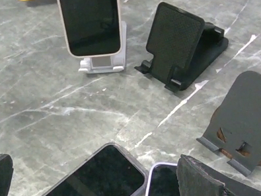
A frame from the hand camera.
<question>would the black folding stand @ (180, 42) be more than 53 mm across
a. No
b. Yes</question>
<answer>b. Yes</answer>
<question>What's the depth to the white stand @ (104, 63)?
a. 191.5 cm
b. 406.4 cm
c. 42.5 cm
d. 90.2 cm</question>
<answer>c. 42.5 cm</answer>
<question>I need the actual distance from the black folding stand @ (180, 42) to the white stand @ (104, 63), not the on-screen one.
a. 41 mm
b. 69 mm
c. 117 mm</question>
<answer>c. 117 mm</answer>
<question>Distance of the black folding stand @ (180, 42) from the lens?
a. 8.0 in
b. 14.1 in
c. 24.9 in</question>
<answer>b. 14.1 in</answer>
